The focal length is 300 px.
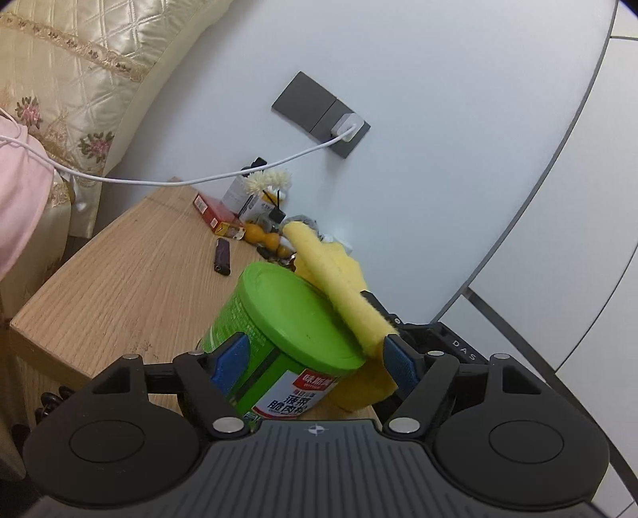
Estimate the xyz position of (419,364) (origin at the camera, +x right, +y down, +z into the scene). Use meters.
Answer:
(0.037, 0.036, 0.100)

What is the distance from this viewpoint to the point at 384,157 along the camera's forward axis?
20.81 inches

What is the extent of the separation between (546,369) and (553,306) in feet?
0.447

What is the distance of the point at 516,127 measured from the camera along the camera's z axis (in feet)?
1.762

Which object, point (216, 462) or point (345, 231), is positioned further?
point (345, 231)

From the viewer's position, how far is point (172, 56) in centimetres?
31.9

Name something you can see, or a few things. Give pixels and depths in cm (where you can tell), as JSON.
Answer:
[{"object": "yellow cloth", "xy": [339, 286]}, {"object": "quilted pillow", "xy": [71, 79]}, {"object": "wooden table", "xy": [119, 286], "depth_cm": 18.6}, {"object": "orange gourd", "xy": [267, 237], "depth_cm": 43.7}, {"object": "wall socket", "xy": [319, 114], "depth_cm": 46.6}, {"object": "red box", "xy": [209, 209], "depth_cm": 39.6}]

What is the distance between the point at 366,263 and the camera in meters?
0.623

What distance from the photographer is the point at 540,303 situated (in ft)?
1.657

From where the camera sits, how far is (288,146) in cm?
48.8

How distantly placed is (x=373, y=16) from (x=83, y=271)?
1.896ft

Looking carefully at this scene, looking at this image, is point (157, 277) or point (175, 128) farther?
point (175, 128)

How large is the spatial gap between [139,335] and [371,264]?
1.696 feet

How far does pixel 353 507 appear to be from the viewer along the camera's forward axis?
3.7 centimetres

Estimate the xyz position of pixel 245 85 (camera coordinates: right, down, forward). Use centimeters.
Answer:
(-11.9, -30.3, 42.4)

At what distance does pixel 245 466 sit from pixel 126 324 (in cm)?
16.2

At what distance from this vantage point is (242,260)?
0.377m

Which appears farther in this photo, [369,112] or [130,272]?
[369,112]
